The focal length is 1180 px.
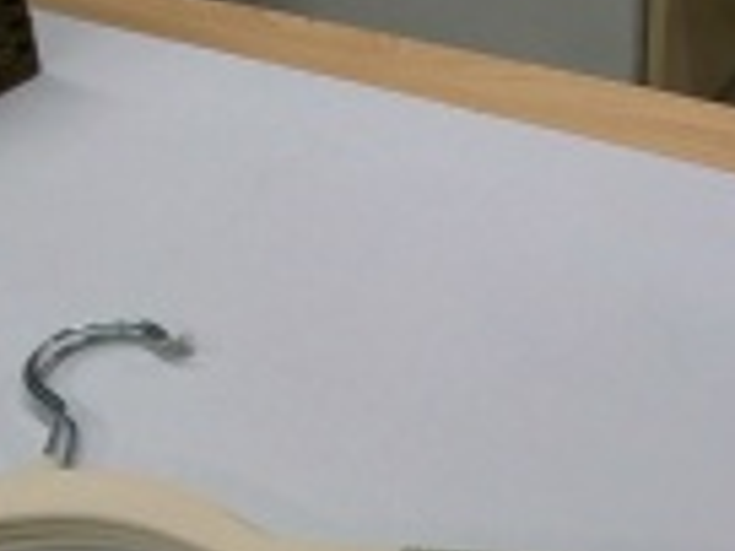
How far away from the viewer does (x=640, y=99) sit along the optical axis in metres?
0.569

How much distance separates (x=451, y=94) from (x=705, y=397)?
0.273m

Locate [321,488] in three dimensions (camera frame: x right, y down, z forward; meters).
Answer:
(-0.013, 0.061, 0.337)

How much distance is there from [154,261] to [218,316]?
48 millimetres

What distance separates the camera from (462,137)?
51.4cm

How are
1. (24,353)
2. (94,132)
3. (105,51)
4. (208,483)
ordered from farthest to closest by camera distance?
(105,51) > (94,132) > (24,353) > (208,483)

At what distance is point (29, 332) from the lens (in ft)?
1.365

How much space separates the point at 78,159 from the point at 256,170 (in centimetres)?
8.4

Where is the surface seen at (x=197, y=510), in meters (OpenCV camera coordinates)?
(-0.047, 0.065, 0.326)

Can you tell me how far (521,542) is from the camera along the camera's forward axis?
1.028 ft

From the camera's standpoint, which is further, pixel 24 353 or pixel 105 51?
pixel 105 51

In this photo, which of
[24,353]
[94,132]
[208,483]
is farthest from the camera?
[94,132]

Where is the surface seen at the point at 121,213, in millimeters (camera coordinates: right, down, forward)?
(-100, -25, 481)

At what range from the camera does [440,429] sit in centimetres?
35.5

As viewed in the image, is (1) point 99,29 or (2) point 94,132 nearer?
(2) point 94,132

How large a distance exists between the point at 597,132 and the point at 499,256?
0.455ft

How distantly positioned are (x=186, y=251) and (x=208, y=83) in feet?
0.511

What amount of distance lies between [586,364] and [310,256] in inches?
4.68

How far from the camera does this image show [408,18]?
1.766m

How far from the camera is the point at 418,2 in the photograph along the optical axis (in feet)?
5.714

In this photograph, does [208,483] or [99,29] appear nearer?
[208,483]

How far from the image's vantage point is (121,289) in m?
0.435

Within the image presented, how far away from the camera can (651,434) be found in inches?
13.55
